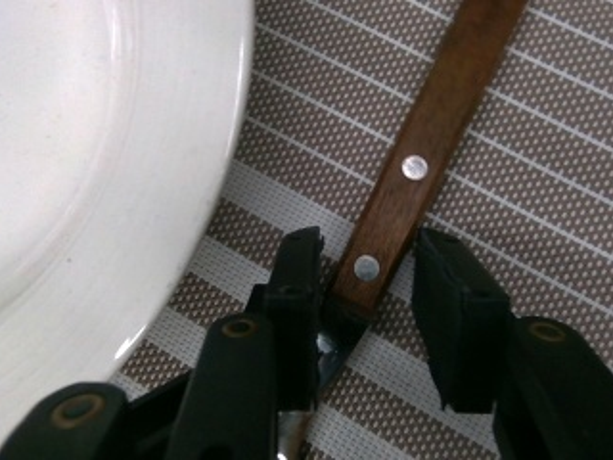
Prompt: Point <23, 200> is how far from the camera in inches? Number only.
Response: 4.8

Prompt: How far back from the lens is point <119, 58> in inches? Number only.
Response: 4.5

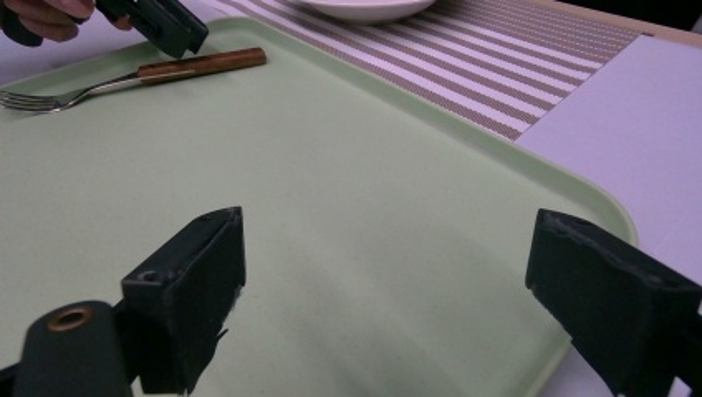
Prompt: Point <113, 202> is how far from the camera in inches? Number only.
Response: 7.8

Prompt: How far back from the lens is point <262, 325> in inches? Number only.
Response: 5.7

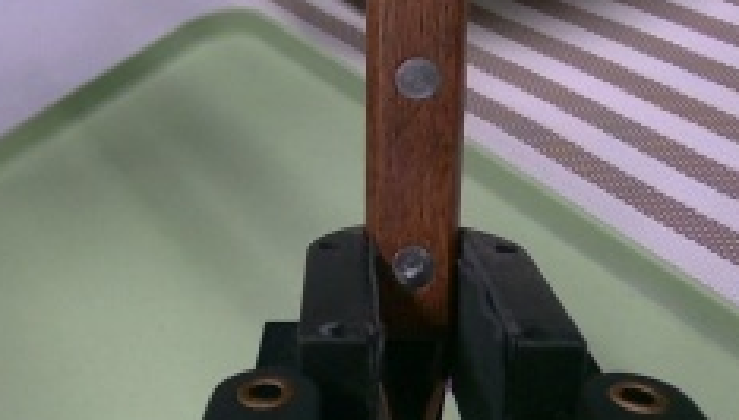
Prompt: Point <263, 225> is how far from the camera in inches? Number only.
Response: 10.3

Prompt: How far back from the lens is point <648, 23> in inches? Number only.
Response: 11.6

